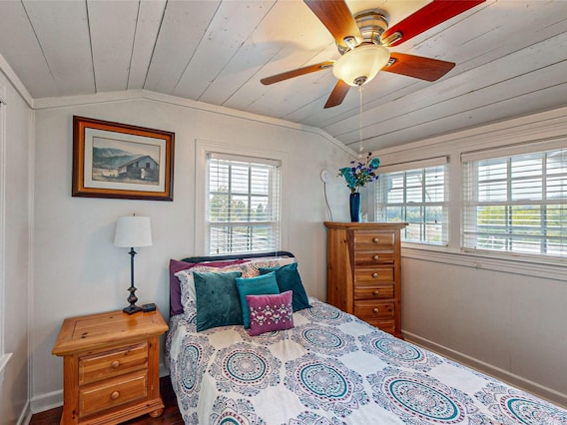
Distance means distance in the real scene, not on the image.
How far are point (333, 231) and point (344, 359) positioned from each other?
161 cm

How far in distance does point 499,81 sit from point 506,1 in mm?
823

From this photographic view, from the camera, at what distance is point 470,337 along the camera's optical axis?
2.54 m

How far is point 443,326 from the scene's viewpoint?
274cm

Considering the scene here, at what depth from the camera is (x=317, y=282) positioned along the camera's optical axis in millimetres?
3076

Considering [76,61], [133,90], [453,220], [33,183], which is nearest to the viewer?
[76,61]

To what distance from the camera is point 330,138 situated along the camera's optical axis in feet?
10.7

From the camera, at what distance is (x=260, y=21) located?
1.35 m

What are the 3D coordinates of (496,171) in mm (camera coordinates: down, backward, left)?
(-377, -2455, -1924)

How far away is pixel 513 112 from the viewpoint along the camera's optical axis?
2217 millimetres

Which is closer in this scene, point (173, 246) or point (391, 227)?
point (173, 246)

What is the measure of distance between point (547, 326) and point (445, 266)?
818 mm

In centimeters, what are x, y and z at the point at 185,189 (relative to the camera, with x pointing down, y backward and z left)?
(-21, -236, 89)

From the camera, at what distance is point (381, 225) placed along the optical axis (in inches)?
107

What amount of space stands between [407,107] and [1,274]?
3133 mm

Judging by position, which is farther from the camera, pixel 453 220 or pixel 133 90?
pixel 453 220

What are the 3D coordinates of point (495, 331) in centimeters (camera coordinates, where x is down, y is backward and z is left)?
(105, -239, -186)

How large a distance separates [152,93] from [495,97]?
109 inches

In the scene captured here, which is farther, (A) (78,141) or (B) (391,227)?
(B) (391,227)

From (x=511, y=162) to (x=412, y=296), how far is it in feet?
5.33

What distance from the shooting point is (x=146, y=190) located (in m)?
2.17

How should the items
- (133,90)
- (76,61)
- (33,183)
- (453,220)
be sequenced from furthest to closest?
1. (453,220)
2. (133,90)
3. (33,183)
4. (76,61)

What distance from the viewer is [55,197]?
188 centimetres
